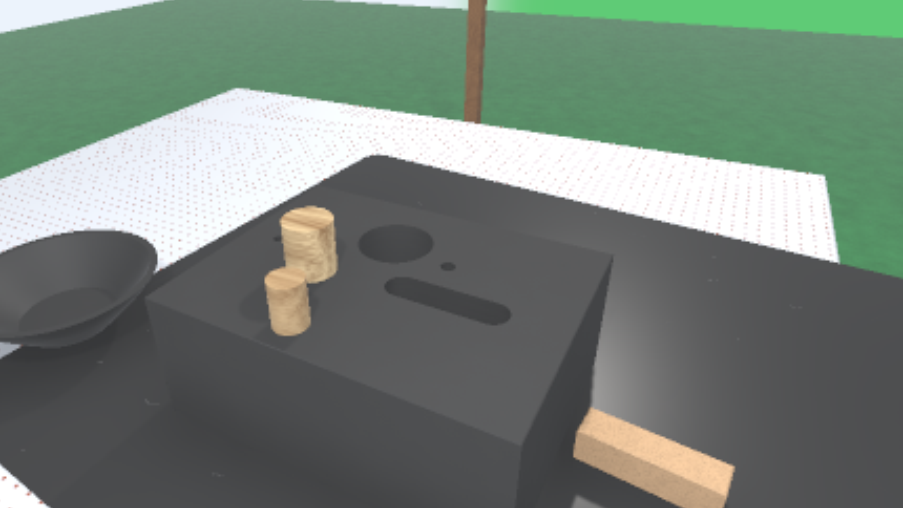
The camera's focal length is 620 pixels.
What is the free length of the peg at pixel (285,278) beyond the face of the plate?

0.9 inches

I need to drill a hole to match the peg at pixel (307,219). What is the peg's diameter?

1.0 inches

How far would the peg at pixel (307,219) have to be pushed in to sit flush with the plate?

1.1 inches

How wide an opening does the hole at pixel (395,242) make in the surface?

1.5 inches

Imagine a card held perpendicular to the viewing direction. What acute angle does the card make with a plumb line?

31°

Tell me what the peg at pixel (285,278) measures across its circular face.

0.6 inches

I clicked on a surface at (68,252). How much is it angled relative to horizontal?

47°

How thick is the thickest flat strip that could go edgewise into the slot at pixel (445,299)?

0.6 inches

